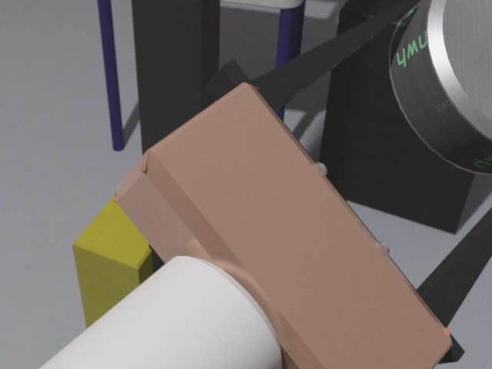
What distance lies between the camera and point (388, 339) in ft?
0.76

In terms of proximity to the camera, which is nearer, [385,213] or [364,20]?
[364,20]

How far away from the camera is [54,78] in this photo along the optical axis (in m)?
1.99

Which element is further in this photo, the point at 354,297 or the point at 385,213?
the point at 385,213

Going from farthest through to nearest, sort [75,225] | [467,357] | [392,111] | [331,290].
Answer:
[75,225]
[392,111]
[467,357]
[331,290]

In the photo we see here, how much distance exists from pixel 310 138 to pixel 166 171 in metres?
1.64

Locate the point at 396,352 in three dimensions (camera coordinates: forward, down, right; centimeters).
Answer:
(23.2, 5.3, 4.8)

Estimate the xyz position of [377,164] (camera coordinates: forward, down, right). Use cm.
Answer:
(157.4, -4.2, 28.1)

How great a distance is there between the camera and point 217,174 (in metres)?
0.23

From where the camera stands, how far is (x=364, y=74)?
1.45 metres

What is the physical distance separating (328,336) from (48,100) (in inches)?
70.64

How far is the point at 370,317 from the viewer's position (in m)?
0.23

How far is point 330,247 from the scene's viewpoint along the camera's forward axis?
0.23 m

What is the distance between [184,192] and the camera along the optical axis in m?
0.22

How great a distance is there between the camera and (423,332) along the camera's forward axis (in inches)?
9.40

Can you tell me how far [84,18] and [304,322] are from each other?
2145 millimetres

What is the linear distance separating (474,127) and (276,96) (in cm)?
8.3

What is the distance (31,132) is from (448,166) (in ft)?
3.27

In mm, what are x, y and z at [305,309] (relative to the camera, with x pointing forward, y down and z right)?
(224, 38, 18)

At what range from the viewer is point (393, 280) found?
0.24 metres

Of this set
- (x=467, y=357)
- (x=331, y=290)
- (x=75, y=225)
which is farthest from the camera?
(x=75, y=225)

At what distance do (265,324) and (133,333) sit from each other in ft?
0.13

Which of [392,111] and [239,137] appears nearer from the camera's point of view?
[239,137]
